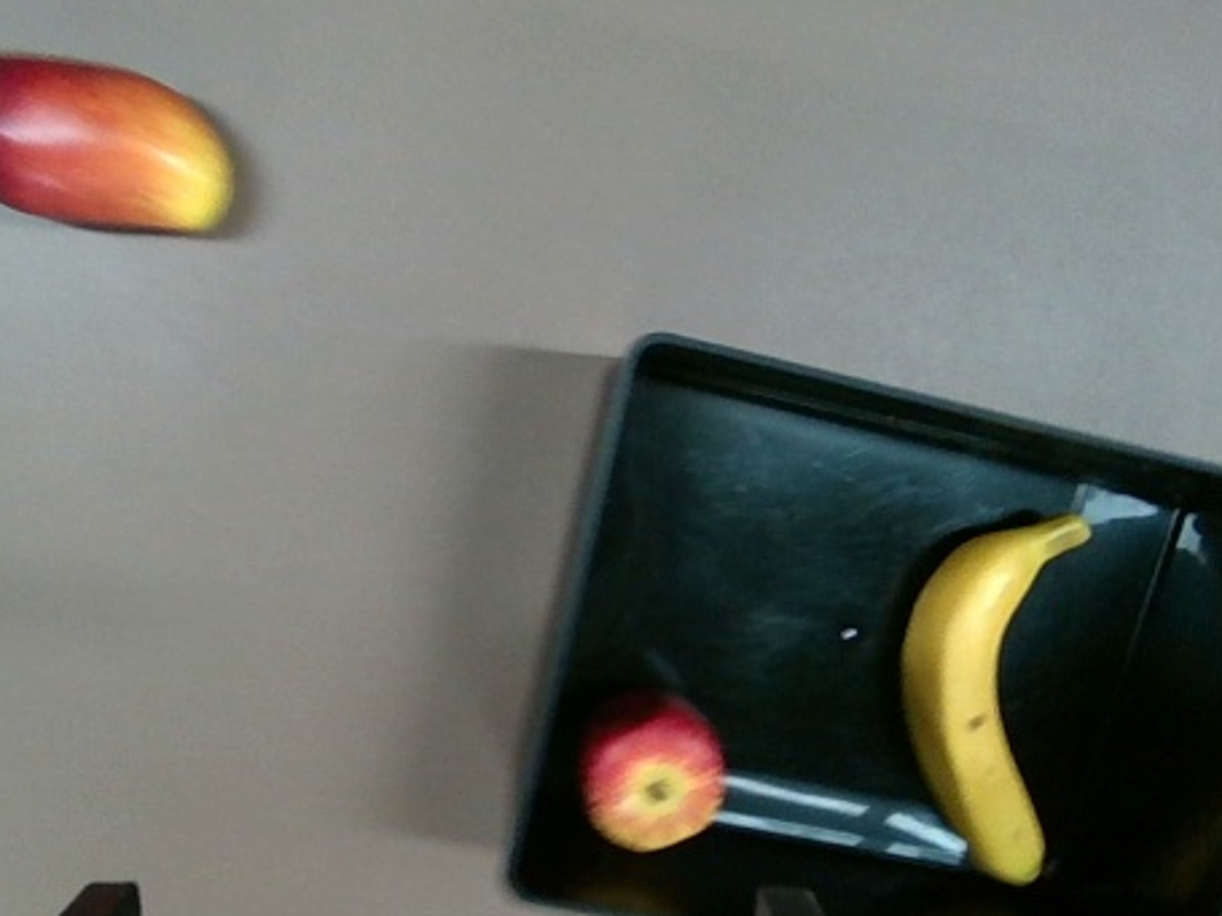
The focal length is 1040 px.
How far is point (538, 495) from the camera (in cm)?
50.5
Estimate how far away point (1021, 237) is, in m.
0.492
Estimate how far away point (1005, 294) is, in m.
0.497
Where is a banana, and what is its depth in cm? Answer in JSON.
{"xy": [962, 616], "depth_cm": 49.0}
